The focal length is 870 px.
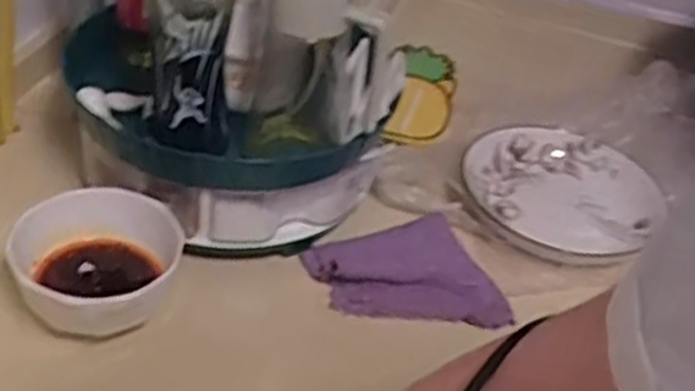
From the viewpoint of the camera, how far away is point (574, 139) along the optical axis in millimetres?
951

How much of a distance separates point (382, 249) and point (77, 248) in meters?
0.262

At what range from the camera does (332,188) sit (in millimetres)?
755

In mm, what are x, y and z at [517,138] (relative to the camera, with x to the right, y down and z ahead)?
(182, -61, 946)

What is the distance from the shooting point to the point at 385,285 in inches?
29.55

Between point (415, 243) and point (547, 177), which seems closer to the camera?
point (415, 243)

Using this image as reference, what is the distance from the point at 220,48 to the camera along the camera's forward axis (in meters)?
0.651

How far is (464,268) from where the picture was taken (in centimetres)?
78.2

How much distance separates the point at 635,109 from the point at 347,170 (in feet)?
1.311

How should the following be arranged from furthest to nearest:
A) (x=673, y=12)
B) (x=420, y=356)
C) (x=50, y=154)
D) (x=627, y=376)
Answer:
(x=673, y=12) > (x=50, y=154) > (x=420, y=356) > (x=627, y=376)

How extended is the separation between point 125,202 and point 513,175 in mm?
414

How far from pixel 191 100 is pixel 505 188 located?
36.9 centimetres

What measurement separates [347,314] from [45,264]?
0.253 m

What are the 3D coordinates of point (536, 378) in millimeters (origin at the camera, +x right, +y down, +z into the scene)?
(76, 74, 354)

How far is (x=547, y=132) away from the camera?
94.4 centimetres

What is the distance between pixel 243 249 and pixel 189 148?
0.373 feet

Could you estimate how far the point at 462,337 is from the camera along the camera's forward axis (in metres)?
0.751

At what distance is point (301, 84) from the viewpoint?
0.697m

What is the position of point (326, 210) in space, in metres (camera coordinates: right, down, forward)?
(-0.018, 0.014, 0.774)

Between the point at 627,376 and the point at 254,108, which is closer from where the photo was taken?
the point at 627,376

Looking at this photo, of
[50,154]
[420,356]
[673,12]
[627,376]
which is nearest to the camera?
[627,376]

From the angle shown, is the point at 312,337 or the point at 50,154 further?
the point at 50,154

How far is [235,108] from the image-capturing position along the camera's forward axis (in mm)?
740
